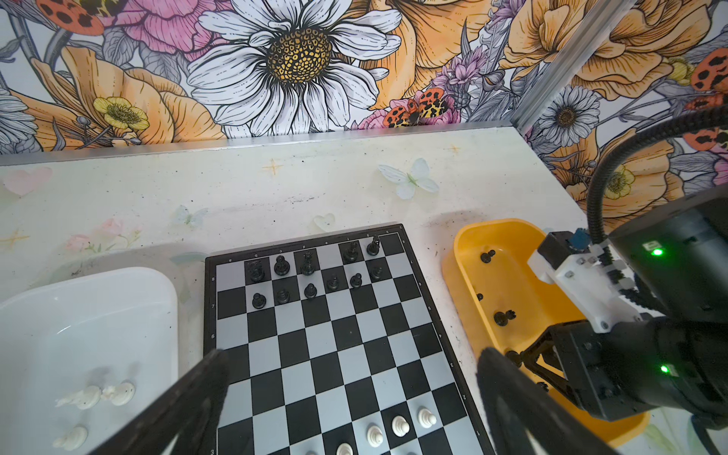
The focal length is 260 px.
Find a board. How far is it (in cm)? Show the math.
Position in the image: (345, 359)
Edge pixels: (204, 339), (447, 339)
Size in pixels = 447 - 204 = 243 px
Physical size ≈ 28.8 cm
Depth = focal length * physical size / size in pixels = 260 * 28.8 / 243 = 30.8 cm
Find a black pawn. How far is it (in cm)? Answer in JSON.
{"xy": [281, 267], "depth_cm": 33.3}
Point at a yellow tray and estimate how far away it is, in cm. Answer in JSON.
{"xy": [509, 286], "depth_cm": 39.4}
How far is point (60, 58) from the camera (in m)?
0.330
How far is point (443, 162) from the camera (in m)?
0.528
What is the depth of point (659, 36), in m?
0.437
